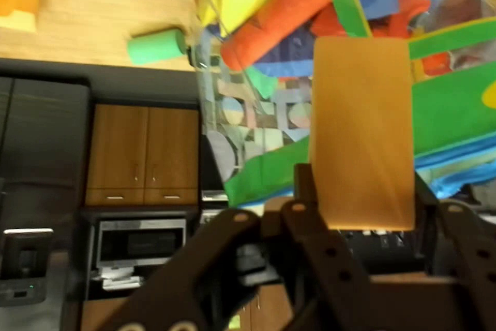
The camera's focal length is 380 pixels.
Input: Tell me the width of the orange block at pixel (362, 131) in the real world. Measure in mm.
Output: about 40 millimeters
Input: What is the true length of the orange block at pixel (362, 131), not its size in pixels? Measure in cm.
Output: about 7.6 centimeters
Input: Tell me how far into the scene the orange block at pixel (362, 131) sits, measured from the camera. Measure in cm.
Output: about 14.7 centimeters
